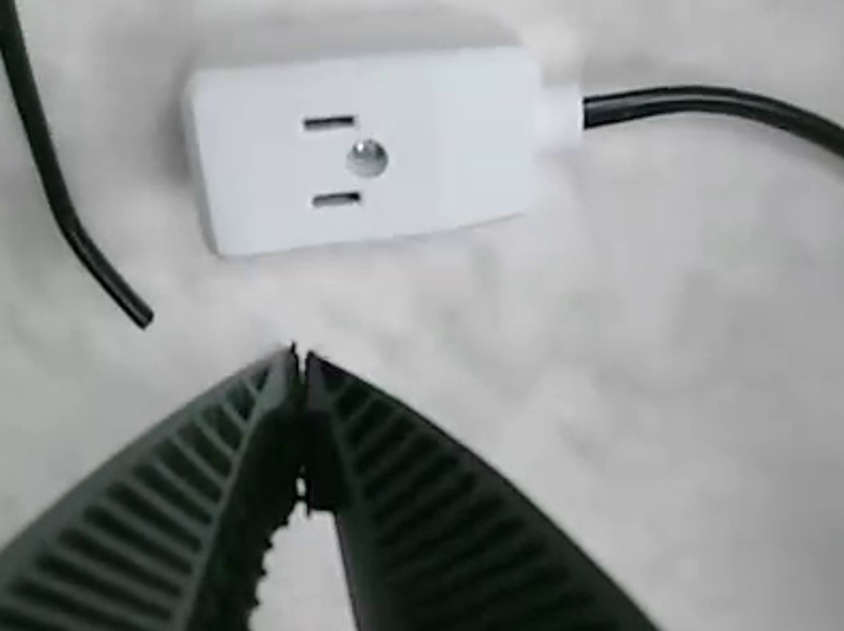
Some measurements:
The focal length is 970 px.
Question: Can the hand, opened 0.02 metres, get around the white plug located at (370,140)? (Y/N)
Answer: N

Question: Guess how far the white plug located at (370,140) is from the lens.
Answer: 13 centimetres

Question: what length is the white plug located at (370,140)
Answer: 6 centimetres

